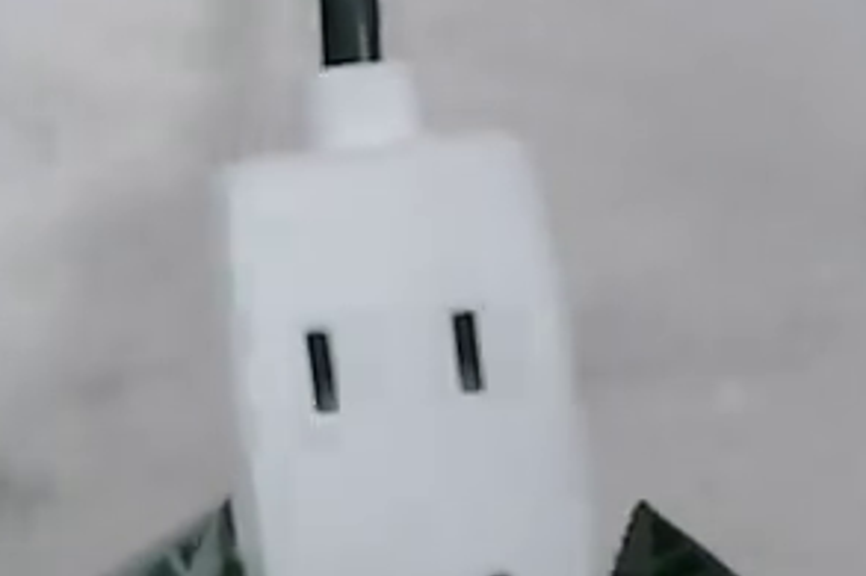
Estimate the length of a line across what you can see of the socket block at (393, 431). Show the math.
Physical span ≈ 2.7 cm
Edge pixels: (239, 450), (577, 409)
Span in pixels = √((577 − 239)² + (450 − 409)²) = 340 px
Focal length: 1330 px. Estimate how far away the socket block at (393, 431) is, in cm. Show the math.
Distance = focal length × physical span ÷ span in pixels = 1330 × 2.7 ÷ 340 = 10.6 cm
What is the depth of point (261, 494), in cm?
10.6
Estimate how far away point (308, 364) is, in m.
0.107
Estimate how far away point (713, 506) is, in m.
0.156
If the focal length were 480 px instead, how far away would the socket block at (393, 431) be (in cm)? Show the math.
Distance = focal length × physical span ÷ span in pixels = 480 × 2.7 ÷ 340 = 3.8 cm
